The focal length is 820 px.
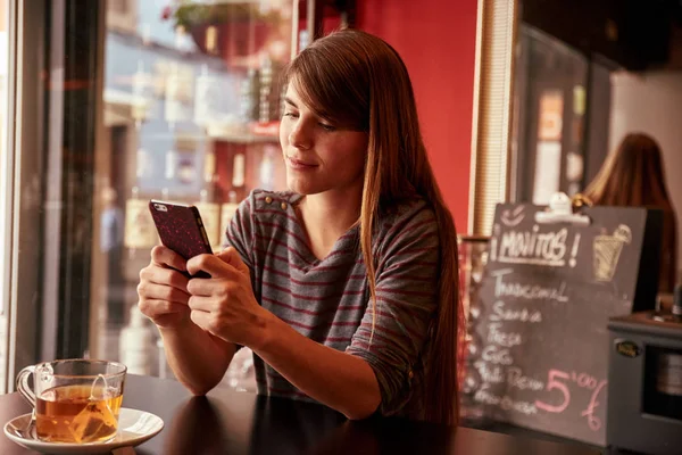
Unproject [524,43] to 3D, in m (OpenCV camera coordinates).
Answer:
(0.62, -0.62, 2.76)

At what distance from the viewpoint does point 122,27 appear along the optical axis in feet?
9.89

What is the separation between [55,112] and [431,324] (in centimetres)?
179

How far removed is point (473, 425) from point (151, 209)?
175cm

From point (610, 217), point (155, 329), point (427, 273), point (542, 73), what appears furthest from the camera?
point (155, 329)

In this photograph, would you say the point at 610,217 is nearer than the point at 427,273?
No

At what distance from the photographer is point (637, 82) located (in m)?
2.52

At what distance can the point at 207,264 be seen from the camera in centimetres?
106

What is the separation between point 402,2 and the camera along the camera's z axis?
3.05 m

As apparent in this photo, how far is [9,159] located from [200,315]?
1.73m

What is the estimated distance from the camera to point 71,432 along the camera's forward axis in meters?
0.91

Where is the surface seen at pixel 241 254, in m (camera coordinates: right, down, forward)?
(-0.19, 0.05, 1.54)

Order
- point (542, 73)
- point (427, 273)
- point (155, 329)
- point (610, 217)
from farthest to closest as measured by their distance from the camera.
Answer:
point (155, 329), point (542, 73), point (610, 217), point (427, 273)

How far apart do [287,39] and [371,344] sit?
2.18m

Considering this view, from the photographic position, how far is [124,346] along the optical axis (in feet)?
10.3

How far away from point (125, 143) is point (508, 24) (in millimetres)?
1460

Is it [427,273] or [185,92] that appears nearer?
[427,273]

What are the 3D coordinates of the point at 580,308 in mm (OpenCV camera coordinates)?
(676, 230, 2314)

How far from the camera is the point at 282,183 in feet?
10.8

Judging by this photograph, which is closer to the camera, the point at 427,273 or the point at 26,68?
the point at 427,273

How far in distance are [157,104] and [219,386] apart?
1123mm

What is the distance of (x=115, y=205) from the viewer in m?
3.07

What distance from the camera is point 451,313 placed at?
4.54ft
